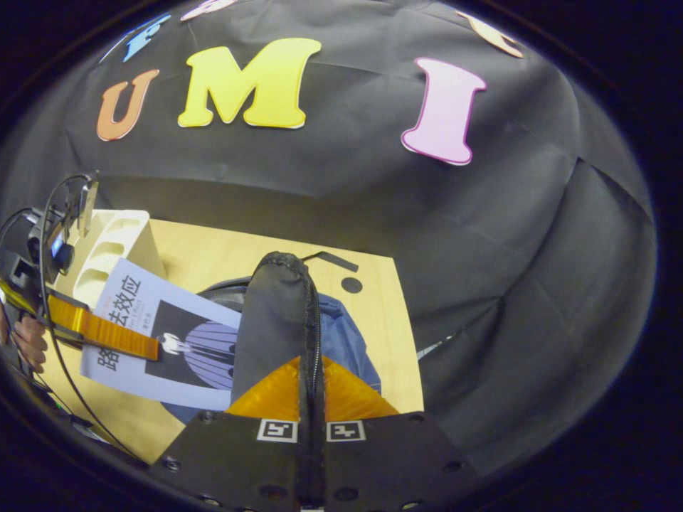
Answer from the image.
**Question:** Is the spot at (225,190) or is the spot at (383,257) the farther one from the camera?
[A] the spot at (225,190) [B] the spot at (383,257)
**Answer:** B

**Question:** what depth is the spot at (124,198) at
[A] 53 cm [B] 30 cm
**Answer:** A

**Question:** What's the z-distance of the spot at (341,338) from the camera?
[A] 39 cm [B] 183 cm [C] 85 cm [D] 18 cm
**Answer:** A

